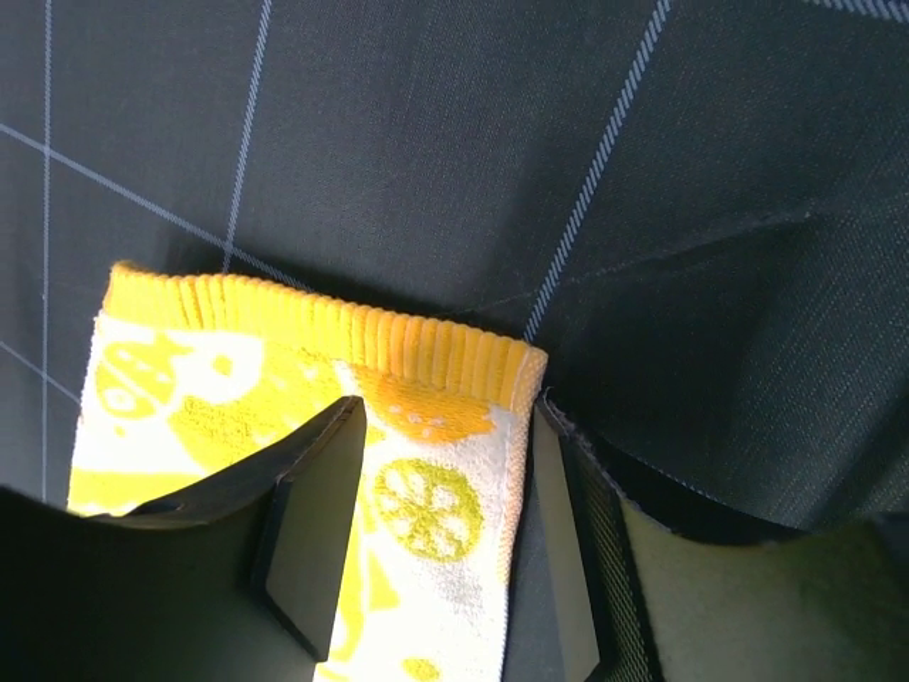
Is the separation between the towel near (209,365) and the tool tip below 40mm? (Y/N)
N.
